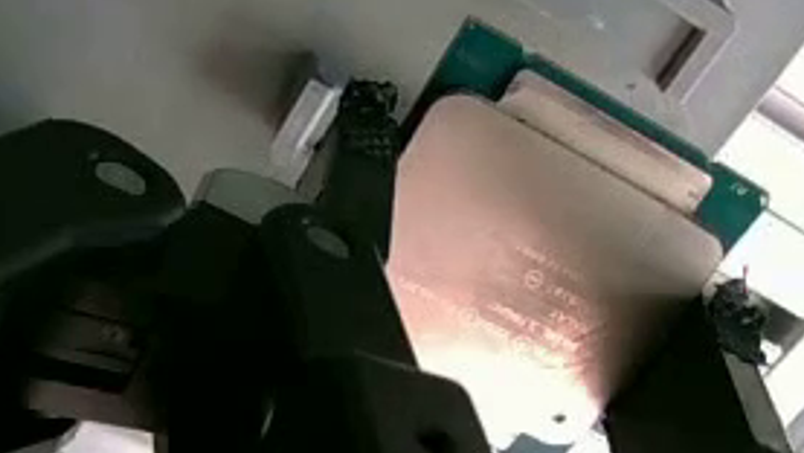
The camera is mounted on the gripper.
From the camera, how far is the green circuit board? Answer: about 13 cm
